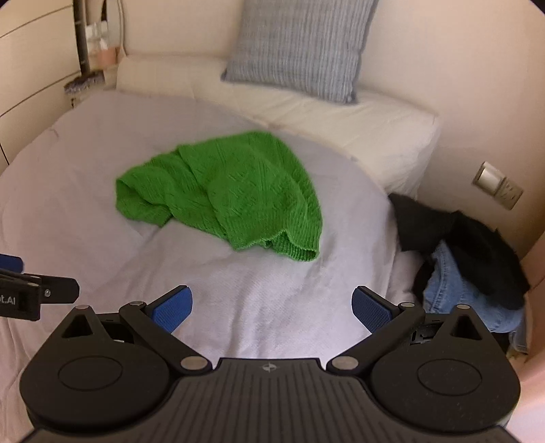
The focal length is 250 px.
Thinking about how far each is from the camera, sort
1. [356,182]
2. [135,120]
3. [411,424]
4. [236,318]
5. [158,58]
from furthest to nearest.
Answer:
1. [158,58]
2. [135,120]
3. [356,182]
4. [236,318]
5. [411,424]

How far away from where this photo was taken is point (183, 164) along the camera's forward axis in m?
0.53

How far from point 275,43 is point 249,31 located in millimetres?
91

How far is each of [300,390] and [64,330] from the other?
7.9 cm

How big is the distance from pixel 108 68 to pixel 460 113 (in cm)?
163.9

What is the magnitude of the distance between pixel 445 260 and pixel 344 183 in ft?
0.80

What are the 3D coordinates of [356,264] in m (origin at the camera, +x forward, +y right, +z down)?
(0.407, 0.138, 0.053)

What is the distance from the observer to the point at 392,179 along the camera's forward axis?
1.843ft

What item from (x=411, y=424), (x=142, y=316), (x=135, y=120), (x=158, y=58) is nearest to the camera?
(x=411, y=424)

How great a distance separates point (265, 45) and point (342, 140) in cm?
33.4

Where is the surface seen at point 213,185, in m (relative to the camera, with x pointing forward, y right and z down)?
(0.458, -0.109, -0.087)

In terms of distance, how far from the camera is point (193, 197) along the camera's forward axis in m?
0.50

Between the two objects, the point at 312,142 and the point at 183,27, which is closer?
the point at 312,142

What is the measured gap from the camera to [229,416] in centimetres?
4.0

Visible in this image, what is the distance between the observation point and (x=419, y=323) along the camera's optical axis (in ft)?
0.24

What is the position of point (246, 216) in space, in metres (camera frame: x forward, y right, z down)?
(0.407, -0.042, -0.026)

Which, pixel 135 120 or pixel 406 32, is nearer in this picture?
pixel 406 32

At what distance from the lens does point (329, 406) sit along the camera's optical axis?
4.3 cm

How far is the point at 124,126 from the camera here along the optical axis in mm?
663

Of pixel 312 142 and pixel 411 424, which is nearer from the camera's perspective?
pixel 411 424

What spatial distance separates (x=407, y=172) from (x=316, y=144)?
23.8cm

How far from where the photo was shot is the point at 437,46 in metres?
0.43

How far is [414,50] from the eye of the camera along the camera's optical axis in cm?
47.6
